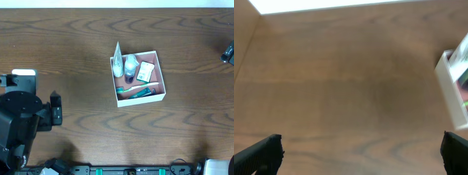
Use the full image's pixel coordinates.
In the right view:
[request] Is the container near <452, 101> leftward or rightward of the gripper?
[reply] Right.
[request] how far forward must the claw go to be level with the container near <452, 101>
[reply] 29.5 cm.
